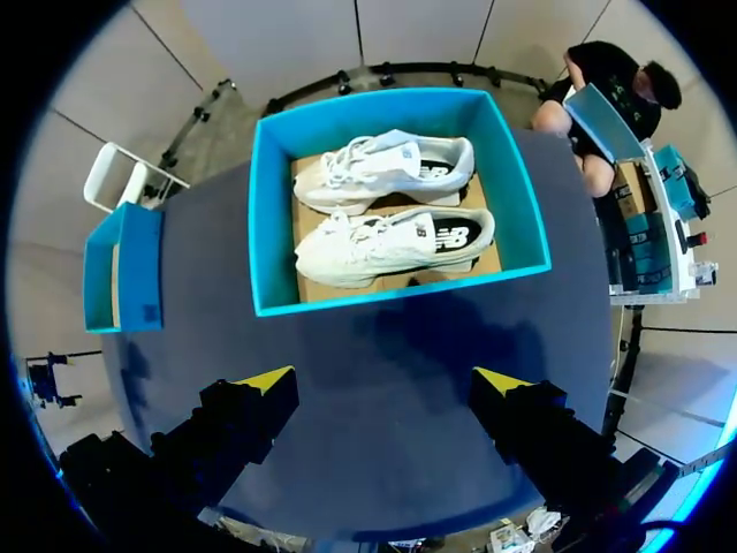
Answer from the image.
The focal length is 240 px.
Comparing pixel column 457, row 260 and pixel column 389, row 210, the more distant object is pixel column 389, row 210.
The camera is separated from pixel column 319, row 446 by 38.2 cm.
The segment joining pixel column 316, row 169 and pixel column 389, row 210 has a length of 14.3 cm.
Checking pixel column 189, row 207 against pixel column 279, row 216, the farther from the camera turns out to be pixel column 189, row 207.
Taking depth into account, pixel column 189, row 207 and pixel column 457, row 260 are 60.0 cm apart.
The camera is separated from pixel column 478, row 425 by 37.9 cm.
